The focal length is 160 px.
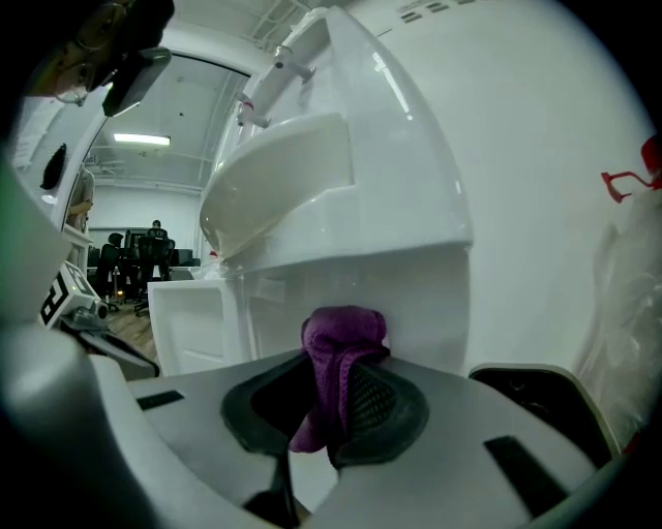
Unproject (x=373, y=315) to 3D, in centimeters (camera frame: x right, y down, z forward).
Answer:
(2.7, 3.0, 9.4)

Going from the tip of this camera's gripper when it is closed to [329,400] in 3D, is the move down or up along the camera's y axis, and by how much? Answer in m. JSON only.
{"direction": "down", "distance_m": 0.032}

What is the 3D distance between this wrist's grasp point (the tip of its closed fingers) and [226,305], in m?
0.219

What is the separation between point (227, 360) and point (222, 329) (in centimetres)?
7.2

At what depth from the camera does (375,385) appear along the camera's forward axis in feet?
0.204

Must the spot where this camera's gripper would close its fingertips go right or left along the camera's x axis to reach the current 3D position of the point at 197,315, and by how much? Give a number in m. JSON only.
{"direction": "left", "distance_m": 0.294}

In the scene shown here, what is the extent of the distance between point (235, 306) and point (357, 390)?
0.786ft

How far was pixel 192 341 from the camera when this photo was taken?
27.7 centimetres

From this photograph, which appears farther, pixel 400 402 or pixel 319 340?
pixel 319 340

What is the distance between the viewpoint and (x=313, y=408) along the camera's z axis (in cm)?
8.7

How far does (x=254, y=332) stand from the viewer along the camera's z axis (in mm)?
231

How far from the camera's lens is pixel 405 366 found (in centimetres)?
7.0

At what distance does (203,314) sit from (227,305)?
114 mm

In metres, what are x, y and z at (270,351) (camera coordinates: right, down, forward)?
(-0.098, 0.134, 0.225)

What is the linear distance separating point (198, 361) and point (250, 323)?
0.234 m

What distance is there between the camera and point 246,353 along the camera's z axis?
231 mm

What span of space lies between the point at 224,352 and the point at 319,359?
31.1cm

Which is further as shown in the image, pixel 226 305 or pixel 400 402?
pixel 226 305

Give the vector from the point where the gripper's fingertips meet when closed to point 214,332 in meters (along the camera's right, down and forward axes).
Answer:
(-0.242, 0.083, 0.168)

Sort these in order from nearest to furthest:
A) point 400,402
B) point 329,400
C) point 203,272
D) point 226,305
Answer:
point 400,402
point 329,400
point 226,305
point 203,272

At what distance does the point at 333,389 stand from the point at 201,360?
1.282 feet

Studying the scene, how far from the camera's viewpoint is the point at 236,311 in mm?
236

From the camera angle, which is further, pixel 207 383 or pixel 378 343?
pixel 378 343

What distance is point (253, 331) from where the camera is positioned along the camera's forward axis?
23.2 cm

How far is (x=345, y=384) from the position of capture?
8.2cm

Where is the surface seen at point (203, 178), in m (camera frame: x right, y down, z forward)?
(-3.169, -2.236, 2.903)

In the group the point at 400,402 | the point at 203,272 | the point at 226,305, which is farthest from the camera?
the point at 203,272
